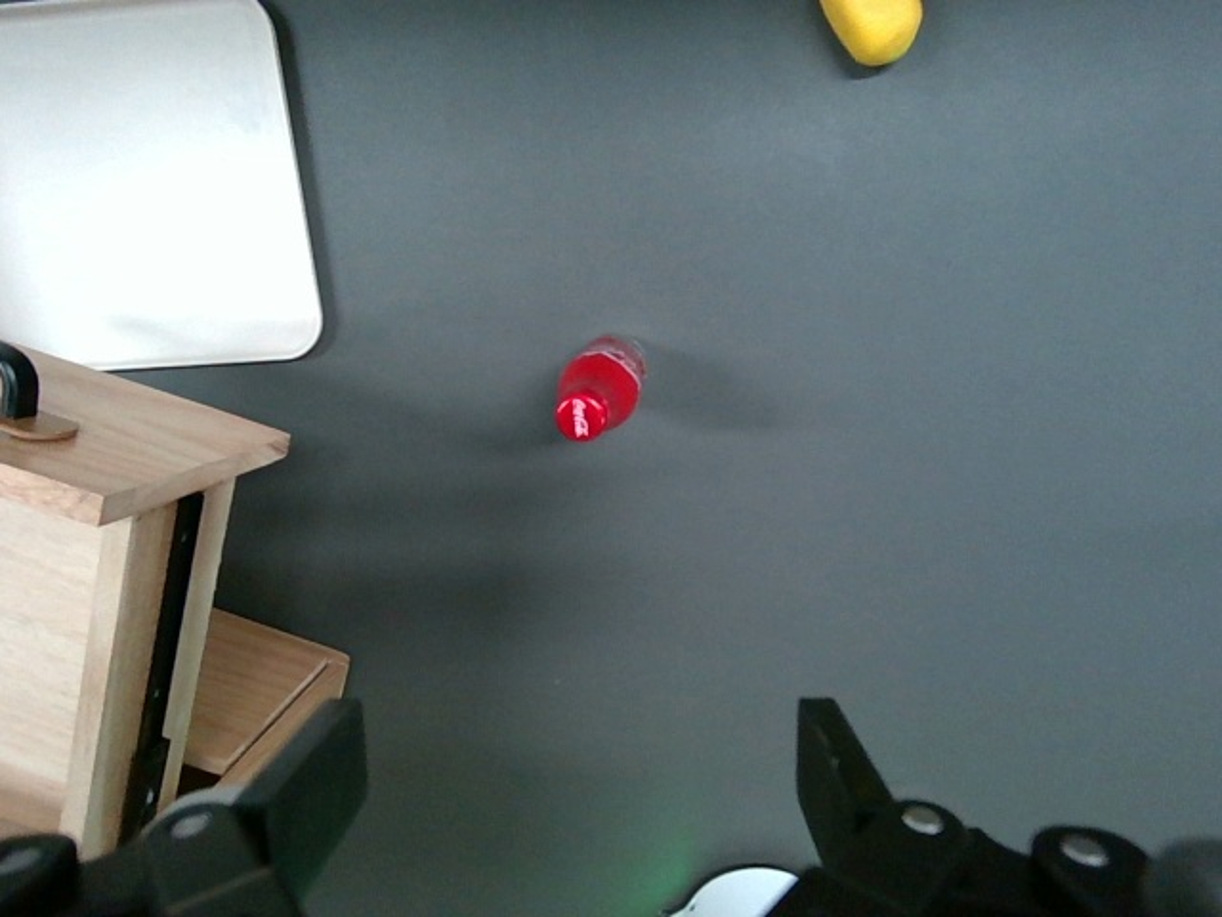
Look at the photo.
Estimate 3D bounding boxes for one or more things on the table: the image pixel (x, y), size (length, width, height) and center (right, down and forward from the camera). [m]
1. red bottle: [598, 390]; [0.044, 0.042, 0.189]; [-0.001, -0.058, 0.490] m

